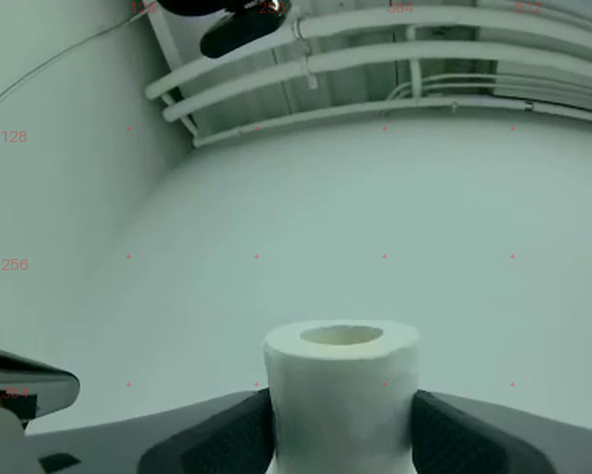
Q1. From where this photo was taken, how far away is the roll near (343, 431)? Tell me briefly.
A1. That's 0.07 metres.

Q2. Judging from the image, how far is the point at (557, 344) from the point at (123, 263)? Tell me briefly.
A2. Approximately 1.38 metres.

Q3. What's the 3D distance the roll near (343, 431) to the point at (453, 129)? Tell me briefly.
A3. I get 1.25 metres.

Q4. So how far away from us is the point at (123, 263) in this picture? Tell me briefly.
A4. Roughly 0.94 metres from the viewpoint.

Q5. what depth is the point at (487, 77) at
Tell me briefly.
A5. The camera is 0.90 metres from the point at (487, 77).

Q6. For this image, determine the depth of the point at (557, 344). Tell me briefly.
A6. Around 0.25 metres.

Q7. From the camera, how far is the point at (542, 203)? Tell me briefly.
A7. The depth is 0.50 metres.

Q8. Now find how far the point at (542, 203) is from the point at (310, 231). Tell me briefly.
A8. Looks like 0.71 metres.

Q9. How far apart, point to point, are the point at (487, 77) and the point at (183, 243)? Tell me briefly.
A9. Best guess: 1.56 metres.

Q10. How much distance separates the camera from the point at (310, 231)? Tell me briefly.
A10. Estimated at 0.69 metres.

